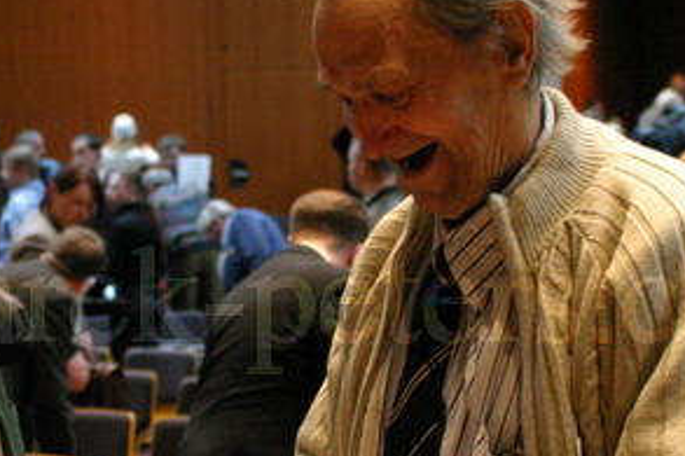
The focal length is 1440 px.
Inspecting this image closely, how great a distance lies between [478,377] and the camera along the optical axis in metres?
1.69

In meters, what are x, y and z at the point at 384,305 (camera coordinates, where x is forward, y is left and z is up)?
(1.88, -0.05, -0.10)

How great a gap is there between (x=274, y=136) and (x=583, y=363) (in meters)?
13.1

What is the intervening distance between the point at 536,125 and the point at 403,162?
164 millimetres

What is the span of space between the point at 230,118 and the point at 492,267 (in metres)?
13.0

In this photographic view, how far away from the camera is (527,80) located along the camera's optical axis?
1708 mm

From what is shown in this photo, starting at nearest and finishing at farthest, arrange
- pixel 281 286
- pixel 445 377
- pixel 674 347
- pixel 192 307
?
pixel 674 347 → pixel 445 377 → pixel 281 286 → pixel 192 307

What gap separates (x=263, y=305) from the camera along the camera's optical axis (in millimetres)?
3871

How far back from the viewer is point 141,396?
676 cm

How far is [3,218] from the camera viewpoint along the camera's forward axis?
29.6ft

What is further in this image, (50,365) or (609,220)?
(50,365)

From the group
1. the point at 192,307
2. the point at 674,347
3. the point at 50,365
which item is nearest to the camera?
the point at 674,347

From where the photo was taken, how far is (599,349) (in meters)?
1.57

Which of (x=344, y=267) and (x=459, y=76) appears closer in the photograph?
(x=459, y=76)

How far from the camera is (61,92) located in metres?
14.2

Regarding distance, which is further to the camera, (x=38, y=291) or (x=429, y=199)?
(x=38, y=291)

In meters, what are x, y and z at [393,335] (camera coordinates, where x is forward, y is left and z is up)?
(1.85, -0.07, -0.14)

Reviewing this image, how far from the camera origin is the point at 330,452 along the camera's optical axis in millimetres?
1939

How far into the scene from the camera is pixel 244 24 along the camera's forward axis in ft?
47.7

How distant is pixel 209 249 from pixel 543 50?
7506mm

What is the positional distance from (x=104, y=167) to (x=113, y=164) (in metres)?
0.16

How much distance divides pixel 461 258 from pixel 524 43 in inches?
10.2

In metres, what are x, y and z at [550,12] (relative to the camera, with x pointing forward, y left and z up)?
(1.73, -0.24, 0.25)
